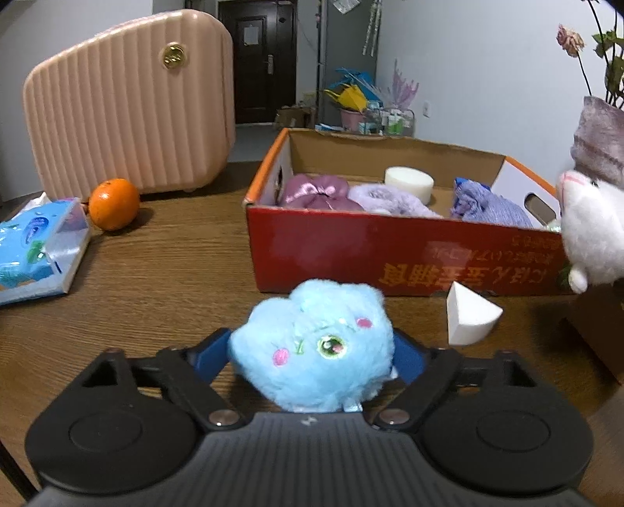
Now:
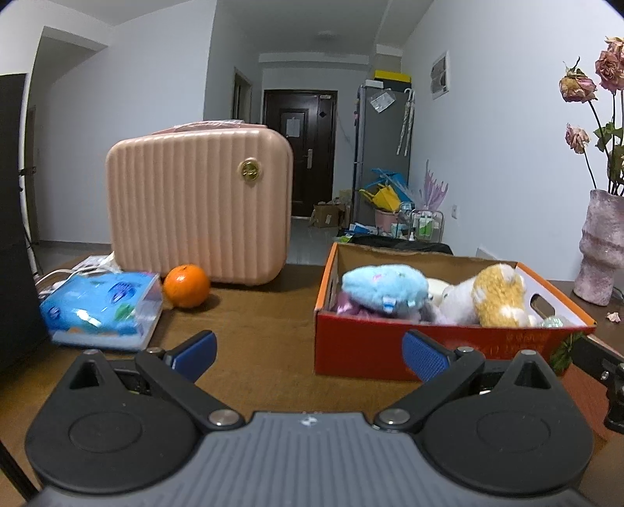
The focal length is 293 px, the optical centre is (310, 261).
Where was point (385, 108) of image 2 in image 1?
[349, 9]
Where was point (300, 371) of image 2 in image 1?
[241, 290]
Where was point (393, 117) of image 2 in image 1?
[359, 18]
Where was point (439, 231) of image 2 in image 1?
[410, 129]
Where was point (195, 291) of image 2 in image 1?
[122, 206]
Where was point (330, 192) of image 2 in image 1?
[294, 96]
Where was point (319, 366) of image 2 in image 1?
[263, 281]
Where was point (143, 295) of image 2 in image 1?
[57, 226]
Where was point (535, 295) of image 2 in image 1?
[530, 195]
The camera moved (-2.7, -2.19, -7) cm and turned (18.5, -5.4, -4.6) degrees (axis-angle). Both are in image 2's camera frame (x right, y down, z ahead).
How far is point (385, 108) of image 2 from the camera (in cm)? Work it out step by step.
Same point in image 1: (349, 9)
Lens distortion: too large to triangulate
Estimated depth ≈ 259.9 cm
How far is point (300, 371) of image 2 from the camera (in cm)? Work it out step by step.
Same point in image 1: (241, 290)
Lens distortion: too large to triangulate
Estimated depth ≈ 27.1 cm
